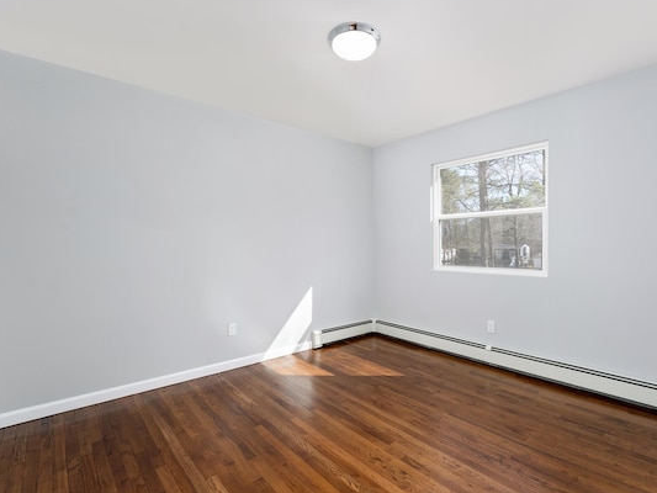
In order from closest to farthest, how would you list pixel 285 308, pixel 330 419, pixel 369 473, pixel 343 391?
pixel 369 473
pixel 330 419
pixel 343 391
pixel 285 308

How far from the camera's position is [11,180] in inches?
94.6

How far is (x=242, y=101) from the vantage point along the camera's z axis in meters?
3.09

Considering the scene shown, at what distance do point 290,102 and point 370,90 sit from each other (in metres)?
0.76

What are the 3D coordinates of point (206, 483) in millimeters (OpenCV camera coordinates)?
(-617, 1218, 1776)

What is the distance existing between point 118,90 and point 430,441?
11.2ft

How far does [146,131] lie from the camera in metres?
2.89

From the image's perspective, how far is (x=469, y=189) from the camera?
11.6ft

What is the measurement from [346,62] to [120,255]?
2292mm

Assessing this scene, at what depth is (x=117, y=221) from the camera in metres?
2.77

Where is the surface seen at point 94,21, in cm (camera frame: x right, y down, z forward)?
(-135, -131, 204)

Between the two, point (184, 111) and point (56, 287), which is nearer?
point (56, 287)

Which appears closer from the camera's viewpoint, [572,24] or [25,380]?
[572,24]

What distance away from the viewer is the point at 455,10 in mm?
1813

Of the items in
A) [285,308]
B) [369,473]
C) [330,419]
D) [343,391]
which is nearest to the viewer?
[369,473]

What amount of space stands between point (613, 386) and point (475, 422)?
119 centimetres

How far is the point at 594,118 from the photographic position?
2529 millimetres

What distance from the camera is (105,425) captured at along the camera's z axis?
2.38 m

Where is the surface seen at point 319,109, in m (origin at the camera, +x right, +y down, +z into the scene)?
(-0.07, -1.32, 3.22)

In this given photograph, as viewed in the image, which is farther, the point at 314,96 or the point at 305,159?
the point at 305,159

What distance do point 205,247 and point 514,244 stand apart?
294cm

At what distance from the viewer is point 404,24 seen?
76.6 inches

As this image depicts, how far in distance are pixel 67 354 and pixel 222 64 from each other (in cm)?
238
